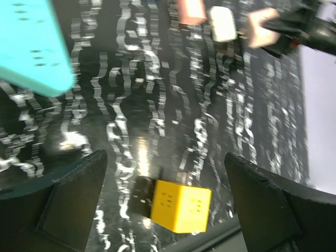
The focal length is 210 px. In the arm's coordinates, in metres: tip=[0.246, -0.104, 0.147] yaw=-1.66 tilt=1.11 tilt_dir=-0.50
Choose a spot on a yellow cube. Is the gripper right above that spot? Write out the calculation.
Yellow cube: pixel (176, 204)
Where the gripper would land: (97, 151)
Error right in the picture ≈ 0.087 m
Error up in the picture ≈ -0.068 m
Picture right, in the arm's axes = (cos(yaw), sin(yaw)) = (cos(-1.66), sin(-1.66)) = (-0.089, -0.996)
Picture up, in the arm's axes = (-sin(yaw), cos(yaw)) = (0.996, -0.089)
Move = error right × picture right + error up × picture up = 0.087 × (-0.089, -0.996) + (-0.068) × (0.996, -0.089) = (-0.075, -0.081) m
Goal = tip + move = (0.246, -0.104) + (-0.075, -0.081) = (0.171, -0.185) m
Distance to move = √((-0.075)² + (-0.081)²) = 0.110 m
Lined up (within 0.02 m)? 0.110 ≥ 0.02, so no
